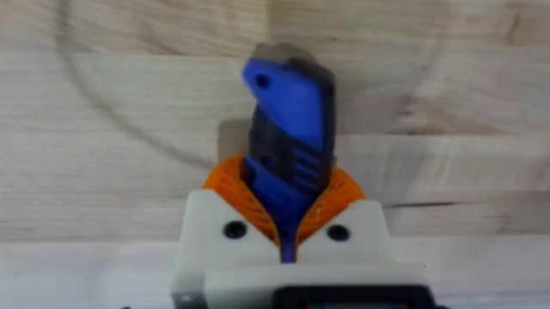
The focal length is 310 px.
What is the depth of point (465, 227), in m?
0.25
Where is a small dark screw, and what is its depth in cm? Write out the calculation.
Location: (235, 227)
Endpoints: (223, 230), (246, 230)
Size in pixels = 246 - 223 = 23 px
Actual size: about 1.1 cm
Depth = focal length * actual size / size in pixels = 310 * 1.1 / 23 = 14.8 cm
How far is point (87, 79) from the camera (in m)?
0.17
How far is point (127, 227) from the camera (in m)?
0.22
